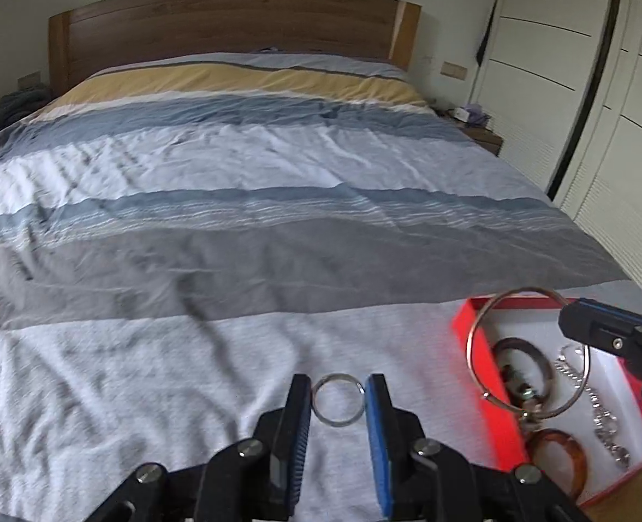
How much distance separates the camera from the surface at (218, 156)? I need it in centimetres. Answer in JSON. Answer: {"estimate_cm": 56.9}
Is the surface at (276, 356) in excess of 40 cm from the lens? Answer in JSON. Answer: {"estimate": false}
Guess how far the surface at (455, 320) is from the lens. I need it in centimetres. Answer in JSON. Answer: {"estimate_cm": 29.3}
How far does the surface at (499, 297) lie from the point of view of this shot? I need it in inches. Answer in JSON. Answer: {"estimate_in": 11.0}
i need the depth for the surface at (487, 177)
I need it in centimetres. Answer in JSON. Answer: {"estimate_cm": 67.7}
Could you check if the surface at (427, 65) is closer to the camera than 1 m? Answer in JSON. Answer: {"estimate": false}
